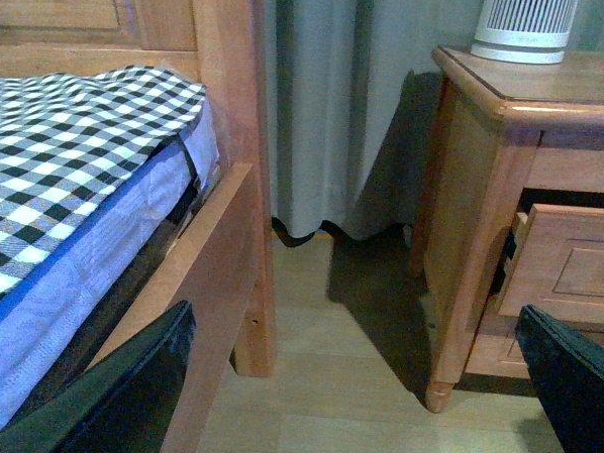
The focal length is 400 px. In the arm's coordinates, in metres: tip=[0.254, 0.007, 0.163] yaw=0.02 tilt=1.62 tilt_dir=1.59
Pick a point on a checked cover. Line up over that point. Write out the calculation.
Checked cover: pixel (76, 137)
Spot straight below the gripper: below the picture
Offset right in the picture ≈ -0.170 m
Offset up in the picture ≈ 0.187 m
Picture right, in the arm's axes = (cos(yaw), sin(yaw)) = (cos(0.02), sin(0.02)) = (1.000, 0.020)
Picture up, in the arm's axes = (-sin(yaw), cos(yaw)) = (-0.020, 1.000)
Move = offset right * picture right + offset up * picture up = -0.170 * (1.000, 0.020) + 0.187 * (-0.020, 1.000) = (-0.174, 0.184) m
Goal = tip + move = (0.254, 0.007) + (-0.174, 0.184) = (0.080, 0.191) m
Distance to move = sqrt((-0.174)^2 + 0.184^2) = 0.253 m
Lined up before the move (within 0.02 m)? 0.253 >= 0.02, so no
